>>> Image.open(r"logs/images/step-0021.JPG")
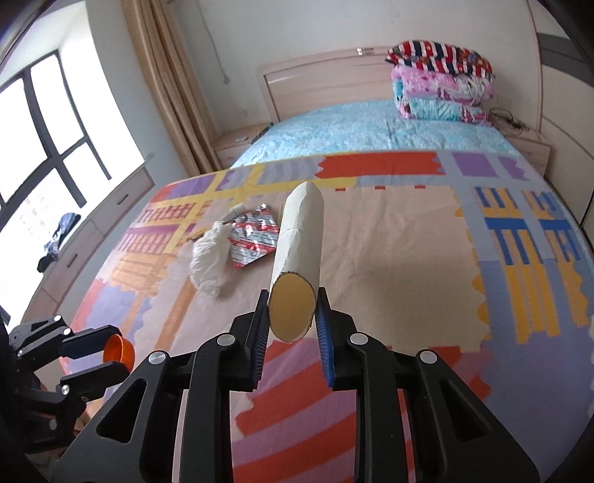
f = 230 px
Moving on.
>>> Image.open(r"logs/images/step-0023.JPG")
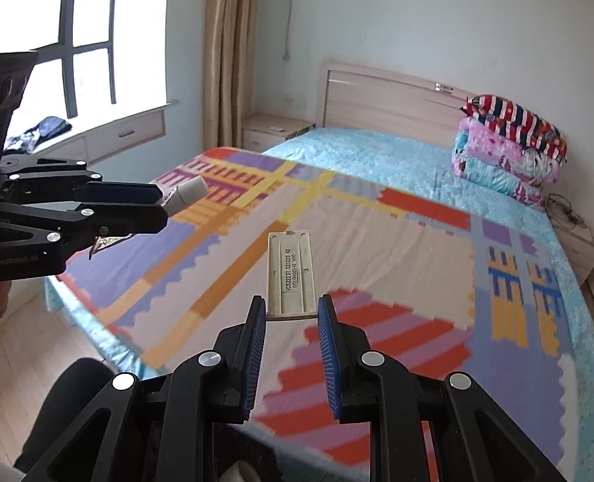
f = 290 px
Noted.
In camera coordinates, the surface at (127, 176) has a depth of 146.7 centimetres.
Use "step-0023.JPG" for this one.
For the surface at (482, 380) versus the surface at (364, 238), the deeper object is the surface at (364, 238).
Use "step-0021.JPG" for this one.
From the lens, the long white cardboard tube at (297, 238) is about 11.2 centimetres away.
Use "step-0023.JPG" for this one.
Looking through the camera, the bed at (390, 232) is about 42.5 centimetres away.
